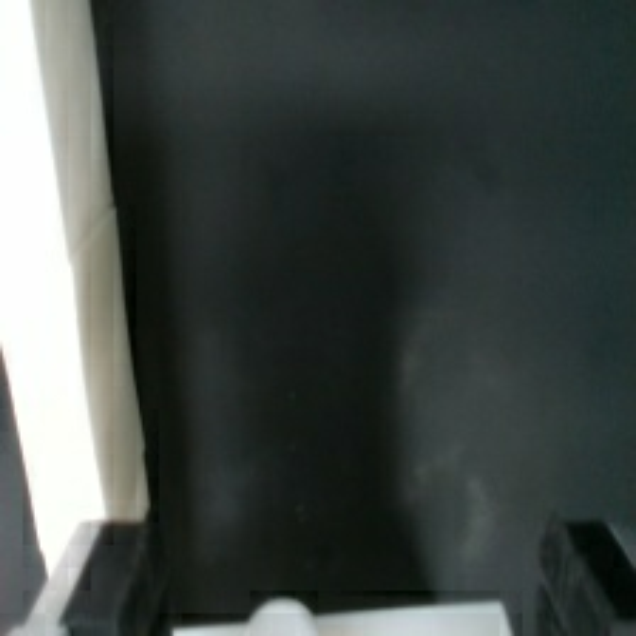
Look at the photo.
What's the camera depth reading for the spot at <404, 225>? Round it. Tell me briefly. 14 cm or so.
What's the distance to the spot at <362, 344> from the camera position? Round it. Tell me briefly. I'd estimate 15 cm.
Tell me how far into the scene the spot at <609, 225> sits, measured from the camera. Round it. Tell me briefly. About 15 cm.
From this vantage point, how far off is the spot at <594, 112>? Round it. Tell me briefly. It's about 14 cm away.
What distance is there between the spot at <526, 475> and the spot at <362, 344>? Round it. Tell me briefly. Just about 7 cm.
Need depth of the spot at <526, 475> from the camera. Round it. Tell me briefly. I'd say 17 cm.
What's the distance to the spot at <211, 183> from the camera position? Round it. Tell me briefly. Somewhere near 14 cm.
